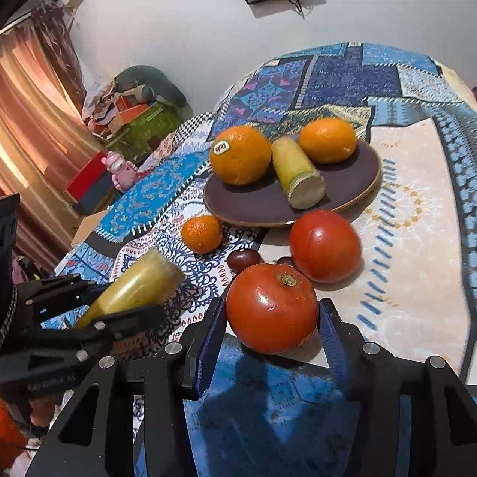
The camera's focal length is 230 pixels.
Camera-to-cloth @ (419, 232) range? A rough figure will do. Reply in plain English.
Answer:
Looks like 15 cm.
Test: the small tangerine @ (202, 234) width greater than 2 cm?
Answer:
Yes
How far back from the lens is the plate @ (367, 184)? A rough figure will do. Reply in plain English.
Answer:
About 18 cm from the camera.
